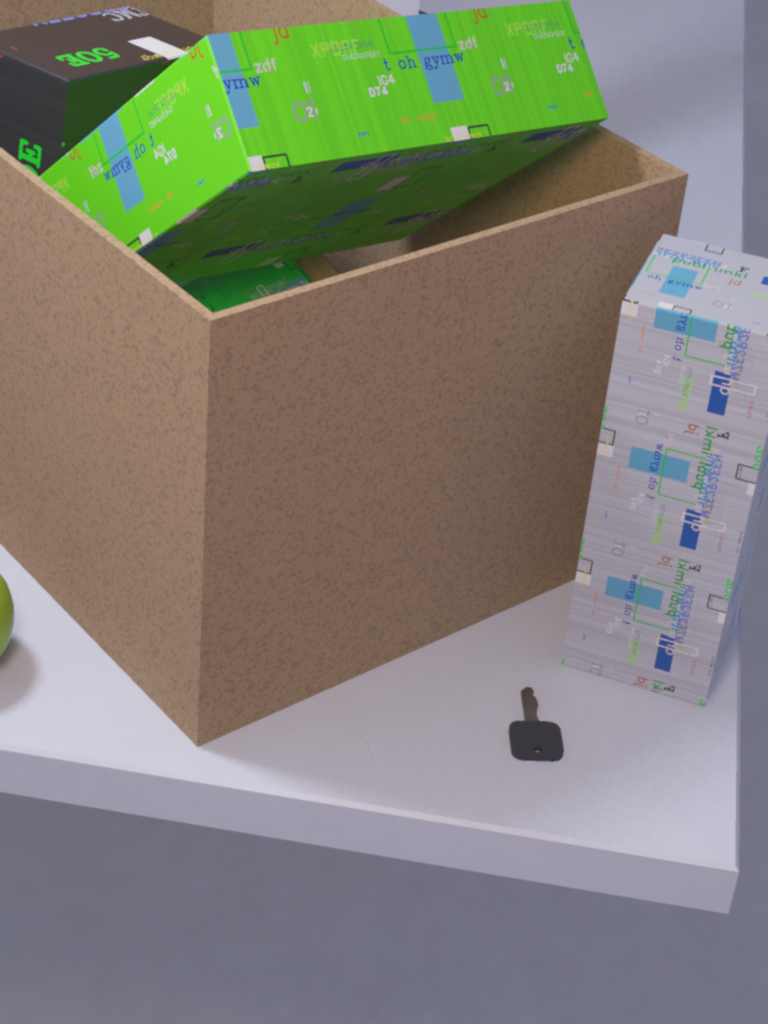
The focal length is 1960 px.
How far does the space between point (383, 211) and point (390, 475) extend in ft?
0.48

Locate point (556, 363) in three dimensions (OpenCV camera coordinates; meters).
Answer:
(0.079, -0.068, 0.897)

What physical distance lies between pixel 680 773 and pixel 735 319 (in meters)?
0.21

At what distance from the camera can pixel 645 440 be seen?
0.86 meters

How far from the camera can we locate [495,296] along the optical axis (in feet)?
2.78

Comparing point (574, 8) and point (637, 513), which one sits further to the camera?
point (574, 8)

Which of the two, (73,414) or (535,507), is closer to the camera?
(73,414)

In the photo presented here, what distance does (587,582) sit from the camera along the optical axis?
910mm

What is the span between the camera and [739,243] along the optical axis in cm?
131.8

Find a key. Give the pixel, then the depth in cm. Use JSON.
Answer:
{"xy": [534, 734], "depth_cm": 89.6}

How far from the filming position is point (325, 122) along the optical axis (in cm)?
79.7

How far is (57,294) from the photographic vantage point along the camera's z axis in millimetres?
846

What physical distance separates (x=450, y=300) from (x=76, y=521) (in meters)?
0.21

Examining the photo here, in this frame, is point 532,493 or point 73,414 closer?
point 73,414

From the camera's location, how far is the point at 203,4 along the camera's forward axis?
1.14 m

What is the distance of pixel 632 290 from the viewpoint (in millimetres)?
832

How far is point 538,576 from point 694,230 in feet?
1.44

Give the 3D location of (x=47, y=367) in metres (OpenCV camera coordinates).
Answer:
(-0.151, -0.065, 0.877)
